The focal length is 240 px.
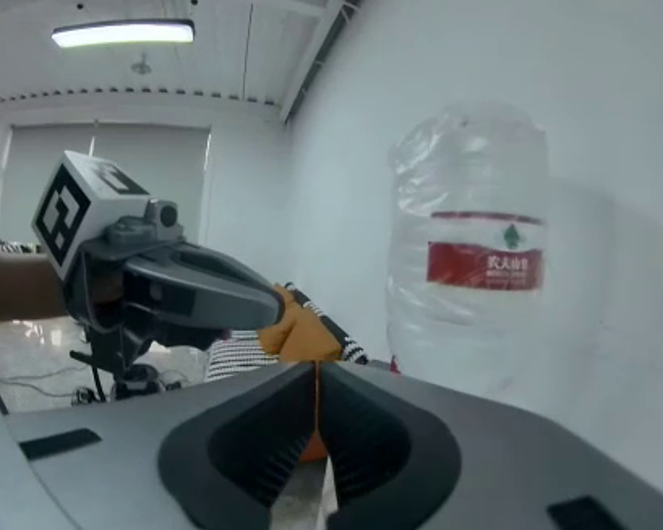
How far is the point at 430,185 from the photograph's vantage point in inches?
12.97

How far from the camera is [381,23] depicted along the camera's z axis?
884mm

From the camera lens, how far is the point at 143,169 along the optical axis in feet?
8.101

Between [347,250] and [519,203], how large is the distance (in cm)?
101.2

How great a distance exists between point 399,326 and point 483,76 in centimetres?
65.0

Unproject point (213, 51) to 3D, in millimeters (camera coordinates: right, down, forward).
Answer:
(-1132, -2041, 1688)

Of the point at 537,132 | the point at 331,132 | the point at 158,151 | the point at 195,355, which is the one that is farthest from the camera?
the point at 158,151

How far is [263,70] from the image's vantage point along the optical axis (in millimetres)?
2076

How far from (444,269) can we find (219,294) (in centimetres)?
28.2

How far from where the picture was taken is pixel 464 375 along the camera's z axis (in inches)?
12.76

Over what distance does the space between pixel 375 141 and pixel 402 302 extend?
886 mm

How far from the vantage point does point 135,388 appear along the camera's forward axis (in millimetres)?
1144

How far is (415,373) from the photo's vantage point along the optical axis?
35.7cm

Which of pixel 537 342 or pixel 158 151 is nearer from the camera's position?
pixel 537 342

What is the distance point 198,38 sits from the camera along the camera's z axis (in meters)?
1.476

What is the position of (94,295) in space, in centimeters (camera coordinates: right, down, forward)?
(-15.2, 2.4, 12.0)

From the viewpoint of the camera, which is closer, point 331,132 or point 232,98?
point 331,132

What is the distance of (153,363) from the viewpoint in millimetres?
1628

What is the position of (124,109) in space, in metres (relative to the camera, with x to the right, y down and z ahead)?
(-2.673, -1.948, 2.161)

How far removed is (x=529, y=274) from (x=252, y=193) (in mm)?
2937

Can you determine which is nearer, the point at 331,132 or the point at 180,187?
the point at 331,132

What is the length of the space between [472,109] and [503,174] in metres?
0.100

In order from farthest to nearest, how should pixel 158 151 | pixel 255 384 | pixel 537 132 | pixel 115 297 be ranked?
pixel 158 151, pixel 537 132, pixel 115 297, pixel 255 384
